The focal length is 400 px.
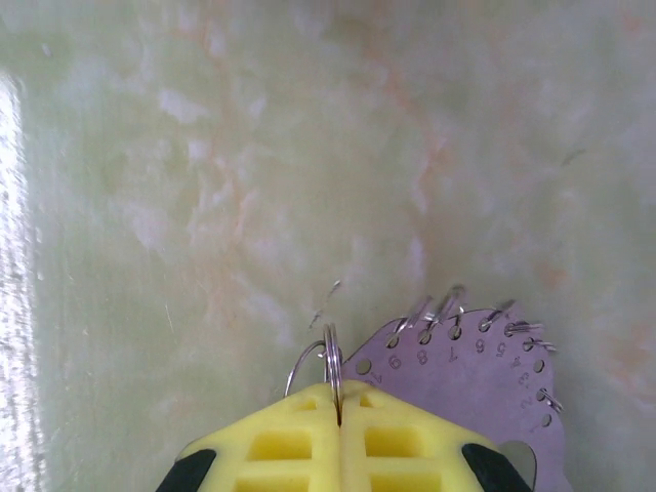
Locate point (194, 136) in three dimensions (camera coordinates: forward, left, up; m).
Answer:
(0.125, 0.043, 0.035)

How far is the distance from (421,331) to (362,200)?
0.162ft

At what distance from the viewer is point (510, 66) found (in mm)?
158

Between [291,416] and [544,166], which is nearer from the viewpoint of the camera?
[291,416]

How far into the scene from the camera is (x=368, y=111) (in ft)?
0.461

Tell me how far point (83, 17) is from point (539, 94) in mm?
165

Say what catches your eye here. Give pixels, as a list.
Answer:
- keyring [447, 306]

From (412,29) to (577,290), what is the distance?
0.394ft

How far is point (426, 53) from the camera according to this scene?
148 millimetres

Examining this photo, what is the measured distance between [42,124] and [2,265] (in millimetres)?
42

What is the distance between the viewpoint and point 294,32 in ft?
0.446

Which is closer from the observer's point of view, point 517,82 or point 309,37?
point 309,37

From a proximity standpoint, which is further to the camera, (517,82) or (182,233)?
(517,82)

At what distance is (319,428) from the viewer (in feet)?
0.228

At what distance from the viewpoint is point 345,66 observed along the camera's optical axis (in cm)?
14.0

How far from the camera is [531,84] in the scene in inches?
6.29

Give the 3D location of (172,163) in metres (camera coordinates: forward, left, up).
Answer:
(0.123, 0.049, 0.026)

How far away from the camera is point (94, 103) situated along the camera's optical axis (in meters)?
0.118
